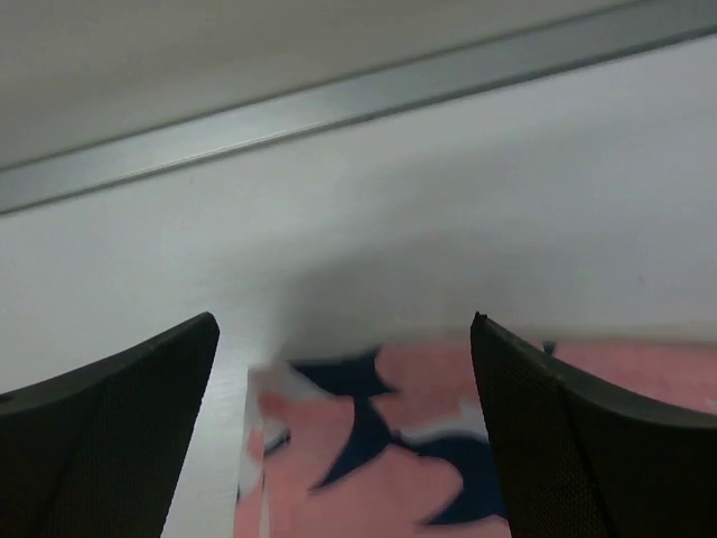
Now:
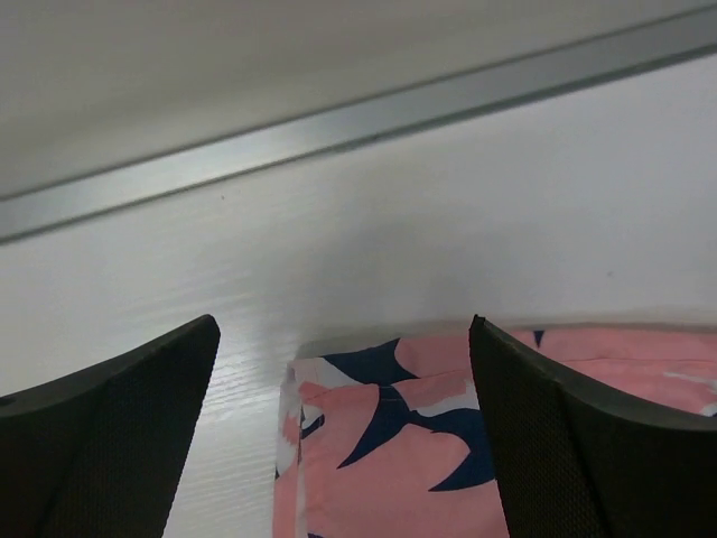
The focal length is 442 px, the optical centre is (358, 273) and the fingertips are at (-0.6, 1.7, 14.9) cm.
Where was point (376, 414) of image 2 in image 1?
[352, 432]
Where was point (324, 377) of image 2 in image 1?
[289, 385]
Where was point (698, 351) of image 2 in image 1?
out of view
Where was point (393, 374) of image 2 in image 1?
[373, 387]
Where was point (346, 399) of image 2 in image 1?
[316, 413]
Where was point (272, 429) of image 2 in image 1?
[234, 444]
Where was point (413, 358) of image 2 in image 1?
[397, 368]
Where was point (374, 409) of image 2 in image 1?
[350, 427]
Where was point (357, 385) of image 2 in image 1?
[329, 396]
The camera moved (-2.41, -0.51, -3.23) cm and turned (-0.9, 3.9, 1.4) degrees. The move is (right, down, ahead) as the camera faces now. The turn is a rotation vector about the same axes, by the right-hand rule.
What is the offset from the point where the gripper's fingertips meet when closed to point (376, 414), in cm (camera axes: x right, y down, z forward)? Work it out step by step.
Same point in image 1: (352, 432)
Lens distortion: small
Corrected for the turn = (352, 432) rotated by (0.9, -3.9, -1.4) degrees = (326, 425)
Disparity in x = 326 - 376 = -50 px
Pixels from centre = 326 - 358 = -32 px
Depth = (focal length * move right - pixels from centre * move ahead) / disparity = (442 * (-2.41) - (-32) * (-3.23)) / (-50) = (-1065.22 - 103.36) / (-50) = -1168.58 / (-50) = 23.4 cm
Right of the camera = (x - centre x) * depth / focal length = (376 - 358) * 23.4 / 442 = 1.0 cm
Down from the camera = (y - centre y) * depth / focal length = (414 - 273) * 23.4 / 442 = 7.5 cm
From the fingertips = (right, down, depth) - fingertips = (1.0, 7.5, 23.4) - (-0.6, 1.7, 14.9) = (1.6, 5.8, 8.5) cm
Would closing now pinch that exact spot? no
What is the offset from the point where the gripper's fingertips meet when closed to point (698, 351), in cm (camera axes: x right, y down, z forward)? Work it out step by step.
Same point in image 1: out of view, so can't triangulate
Depth by eye ≈ 24.6 cm
Right of the camera ≈ 19.2 cm
Down from the camera ≈ 4.4 cm
From the fingertips = (right, down, depth) - fingertips = (19.2, 4.4, 24.6) - (-0.6, 1.7, 14.9) = (19.8, 2.7, 9.7) cm
Would closing now pinch that exact spot? no
